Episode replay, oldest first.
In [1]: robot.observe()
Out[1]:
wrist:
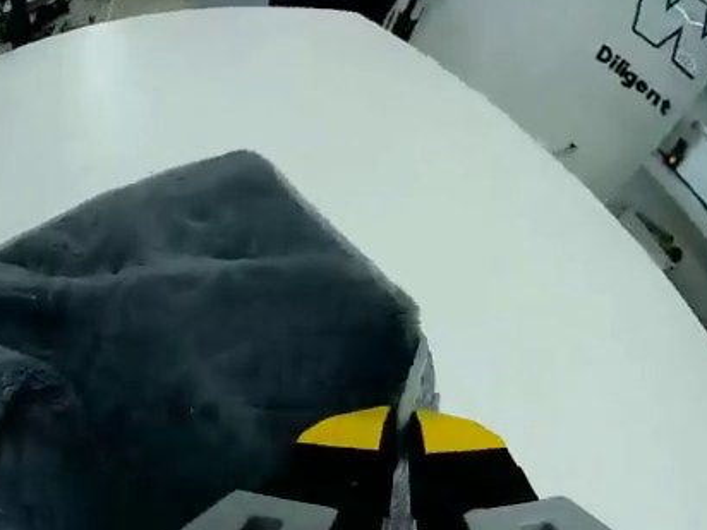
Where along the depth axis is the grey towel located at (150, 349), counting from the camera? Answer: Approximately 16.1 centimeters
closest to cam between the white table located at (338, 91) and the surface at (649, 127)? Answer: The white table located at (338, 91)
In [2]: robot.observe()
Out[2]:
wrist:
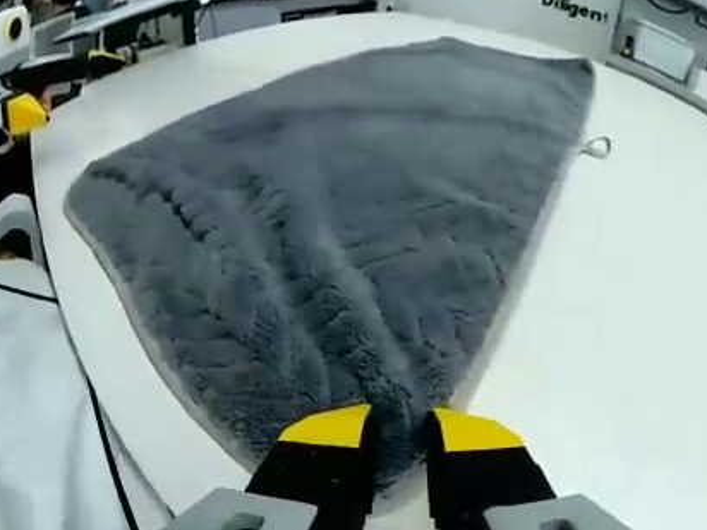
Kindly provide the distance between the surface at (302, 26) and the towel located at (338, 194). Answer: Approximately 76.0 centimeters
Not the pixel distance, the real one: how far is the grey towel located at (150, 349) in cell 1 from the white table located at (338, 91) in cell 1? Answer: Approximately 36.7 centimeters
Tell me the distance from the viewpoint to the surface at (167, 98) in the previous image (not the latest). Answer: Approximately 31.3 centimeters
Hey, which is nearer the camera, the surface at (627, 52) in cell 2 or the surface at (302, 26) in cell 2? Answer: The surface at (302, 26) in cell 2
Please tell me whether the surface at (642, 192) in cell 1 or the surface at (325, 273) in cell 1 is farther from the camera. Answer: The surface at (642, 192) in cell 1
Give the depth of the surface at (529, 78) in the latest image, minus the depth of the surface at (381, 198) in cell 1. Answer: 11.7 centimeters
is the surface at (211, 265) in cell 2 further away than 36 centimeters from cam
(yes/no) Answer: No
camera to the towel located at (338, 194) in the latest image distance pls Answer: Approximately 21.1 centimeters
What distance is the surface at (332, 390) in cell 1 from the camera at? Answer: Approximately 17.9 centimeters
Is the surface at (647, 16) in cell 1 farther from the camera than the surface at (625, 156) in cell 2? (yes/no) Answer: Yes
